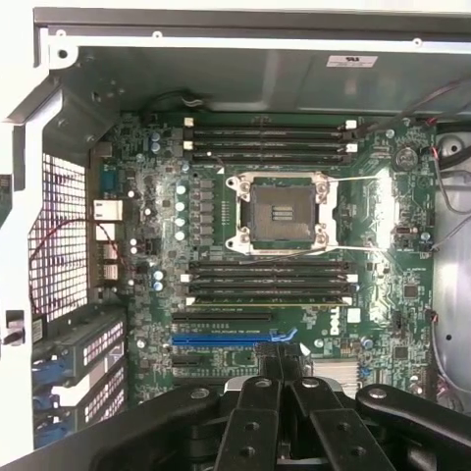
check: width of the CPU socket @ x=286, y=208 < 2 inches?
No
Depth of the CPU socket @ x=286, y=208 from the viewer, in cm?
About 35.2 centimetres from the camera.
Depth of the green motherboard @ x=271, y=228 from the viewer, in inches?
About 13.9 inches.
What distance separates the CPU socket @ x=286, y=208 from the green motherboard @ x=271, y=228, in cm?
Somewhere around 2.2 centimetres.
